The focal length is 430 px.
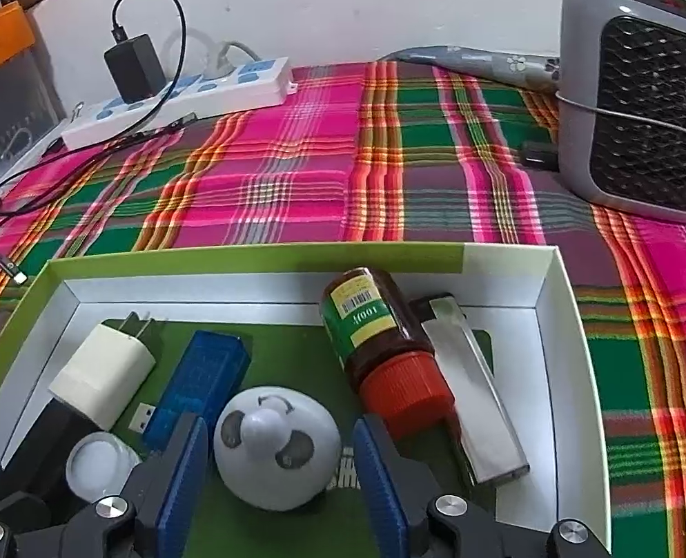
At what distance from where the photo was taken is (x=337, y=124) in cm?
31.6

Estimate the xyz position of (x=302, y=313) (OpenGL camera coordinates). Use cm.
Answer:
(-1.7, -1.5, -18.2)

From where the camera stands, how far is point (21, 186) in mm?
361

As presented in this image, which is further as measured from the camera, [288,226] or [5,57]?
[5,57]

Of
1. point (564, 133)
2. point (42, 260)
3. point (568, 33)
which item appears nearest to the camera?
point (568, 33)

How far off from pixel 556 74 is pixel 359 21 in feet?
0.711

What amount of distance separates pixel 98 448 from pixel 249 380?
6.6 cm

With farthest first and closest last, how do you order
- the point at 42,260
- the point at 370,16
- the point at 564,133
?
the point at 370,16 > the point at 42,260 > the point at 564,133

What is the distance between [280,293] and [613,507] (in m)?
0.160

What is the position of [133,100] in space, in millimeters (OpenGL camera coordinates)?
(-209, 193, -377)

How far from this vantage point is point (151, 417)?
13.8 cm

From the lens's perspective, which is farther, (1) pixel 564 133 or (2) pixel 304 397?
(1) pixel 564 133

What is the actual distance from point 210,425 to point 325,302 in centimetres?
6.1

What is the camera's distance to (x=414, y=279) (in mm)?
168

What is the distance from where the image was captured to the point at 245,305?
18.9 centimetres

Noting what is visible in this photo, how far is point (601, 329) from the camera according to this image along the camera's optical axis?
0.162m

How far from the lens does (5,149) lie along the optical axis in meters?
0.415

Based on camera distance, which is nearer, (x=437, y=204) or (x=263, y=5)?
(x=437, y=204)

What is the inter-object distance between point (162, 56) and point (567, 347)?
0.535 m

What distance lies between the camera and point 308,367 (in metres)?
0.164

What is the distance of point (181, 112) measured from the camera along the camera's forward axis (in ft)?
1.193

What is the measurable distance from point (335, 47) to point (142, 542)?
482 millimetres

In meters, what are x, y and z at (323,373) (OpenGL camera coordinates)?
(-0.007, -0.037, -0.161)
